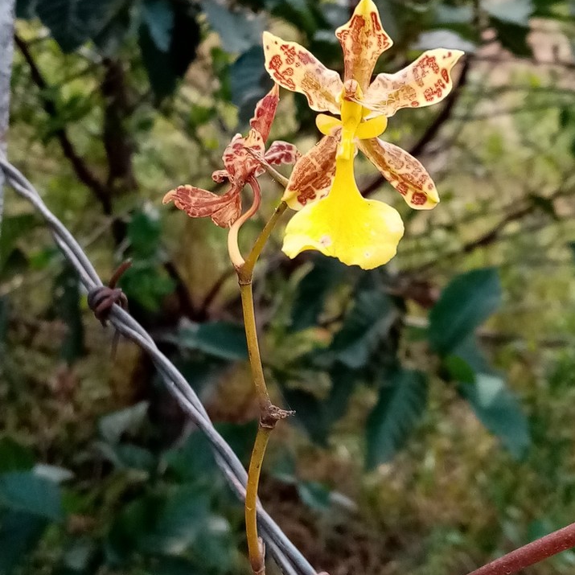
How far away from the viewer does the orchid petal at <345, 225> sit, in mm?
158 millimetres
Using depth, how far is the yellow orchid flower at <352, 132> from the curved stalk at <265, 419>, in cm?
5.1 centimetres
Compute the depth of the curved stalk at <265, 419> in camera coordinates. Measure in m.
0.150 metres
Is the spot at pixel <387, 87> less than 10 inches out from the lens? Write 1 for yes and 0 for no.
1
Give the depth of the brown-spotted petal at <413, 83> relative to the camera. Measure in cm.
16.8 centimetres
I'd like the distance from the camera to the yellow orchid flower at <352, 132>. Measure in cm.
16.6 centimetres
